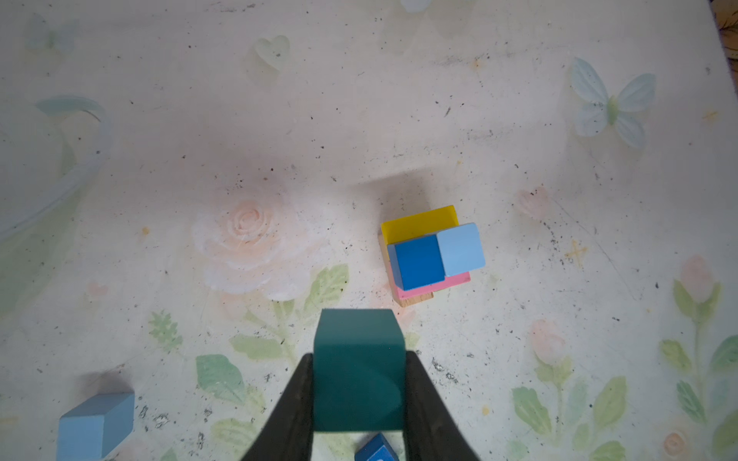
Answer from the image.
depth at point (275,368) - 23.0 cm
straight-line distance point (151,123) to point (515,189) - 35.5 cm
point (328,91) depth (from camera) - 25.5 cm
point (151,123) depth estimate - 23.7 cm
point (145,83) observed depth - 24.0 cm
